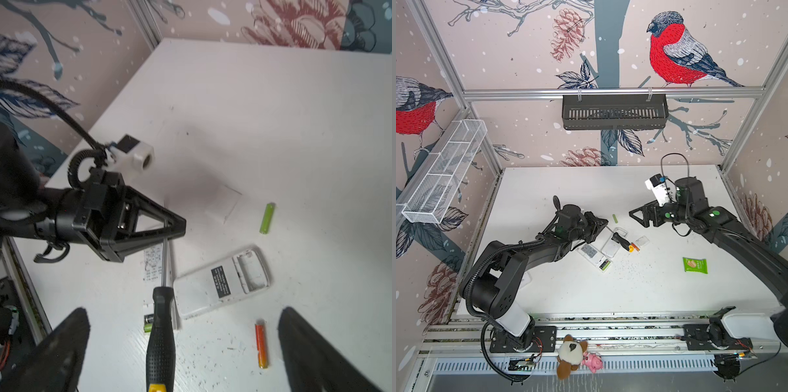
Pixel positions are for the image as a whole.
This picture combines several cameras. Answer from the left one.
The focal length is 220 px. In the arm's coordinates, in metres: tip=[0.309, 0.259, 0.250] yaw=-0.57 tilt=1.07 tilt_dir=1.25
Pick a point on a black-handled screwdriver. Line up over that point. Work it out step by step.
Black-handled screwdriver: at (160, 339)
Where the gripper would land: (259, 329)
Offset right in the image ≈ -0.064 m
Offset up in the image ≈ -0.008 m
Image right, in the arm's axes = (cos(yaw), sin(yaw)) = (cos(-0.57), sin(-0.57)) = (0.842, -0.540)
Image up, in the arm's axes = (-sin(yaw), cos(yaw)) = (0.540, 0.842)
Move = offset right × image right + offset up × image up = -0.064 × (0.842, -0.540) + (-0.008) × (0.540, 0.842) = (-0.058, 0.028) m
Goal = tip + move = (0.309, 0.259) + (-0.058, 0.028) = (0.251, 0.287) m
Length of the move = √((-0.058)² + 0.028²) = 0.064 m
Already lined up (within 0.02 m)? 0.064 ≥ 0.02, so no
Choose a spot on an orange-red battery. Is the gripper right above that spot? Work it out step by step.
Orange-red battery: at (261, 345)
Where the gripper would land: (259, 329)
Offset right in the image ≈ 0.000 m
Offset up in the image ≈ -0.015 m
Image right, in the arm's axes = (cos(yaw), sin(yaw)) = (cos(-0.57), sin(-0.57)) = (0.842, -0.540)
Image up, in the arm's axes = (-sin(yaw), cos(yaw)) = (0.540, 0.842)
Move = offset right × image right + offset up × image up = 0.000 × (0.842, -0.540) + (-0.015) × (0.540, 0.842) = (-0.008, -0.013) m
Goal = tip + move = (0.309, 0.259) + (-0.008, -0.013) = (0.301, 0.246) m
Length of the move = √((-0.008)² + (-0.013)²) = 0.015 m
Lined up (within 0.02 m)? 0.015 < 0.02, so yes
